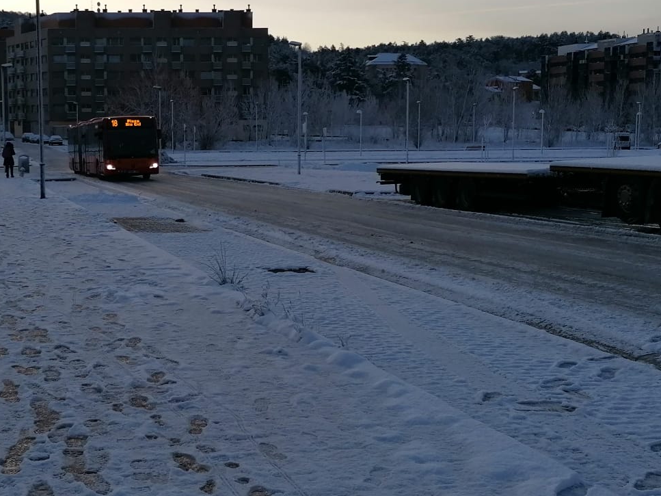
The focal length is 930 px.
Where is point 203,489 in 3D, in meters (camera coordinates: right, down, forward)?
(-0.68, 1.27, 4.92)

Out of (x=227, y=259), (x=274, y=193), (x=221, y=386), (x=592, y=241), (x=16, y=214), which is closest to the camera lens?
(x=221, y=386)

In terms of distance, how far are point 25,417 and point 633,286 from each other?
8.45 m

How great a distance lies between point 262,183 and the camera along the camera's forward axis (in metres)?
38.6

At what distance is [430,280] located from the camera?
502 inches

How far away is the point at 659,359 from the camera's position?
8258 millimetres

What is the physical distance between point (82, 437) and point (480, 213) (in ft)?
64.7

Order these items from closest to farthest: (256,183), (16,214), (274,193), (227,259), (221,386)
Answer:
1. (221,386)
2. (227,259)
3. (16,214)
4. (274,193)
5. (256,183)

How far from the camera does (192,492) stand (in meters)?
4.87

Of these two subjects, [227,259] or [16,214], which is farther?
[16,214]

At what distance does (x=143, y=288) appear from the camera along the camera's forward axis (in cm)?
1108

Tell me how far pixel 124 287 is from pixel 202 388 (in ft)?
14.9

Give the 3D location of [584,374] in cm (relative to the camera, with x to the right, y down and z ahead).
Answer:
(196, 98, 756)

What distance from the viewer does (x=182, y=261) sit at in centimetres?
1365

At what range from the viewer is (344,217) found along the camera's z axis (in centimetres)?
2288

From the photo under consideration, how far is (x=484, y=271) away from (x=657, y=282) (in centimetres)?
228

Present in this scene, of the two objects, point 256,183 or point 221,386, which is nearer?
point 221,386

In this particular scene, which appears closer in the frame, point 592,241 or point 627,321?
point 627,321

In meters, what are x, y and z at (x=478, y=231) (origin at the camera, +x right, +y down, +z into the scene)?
(2.98, -0.34, 19.52)

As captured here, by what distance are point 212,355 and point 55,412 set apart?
6.26 ft

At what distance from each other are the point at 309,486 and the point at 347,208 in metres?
20.9

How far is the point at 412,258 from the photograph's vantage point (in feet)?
49.2

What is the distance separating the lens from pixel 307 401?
6.59m
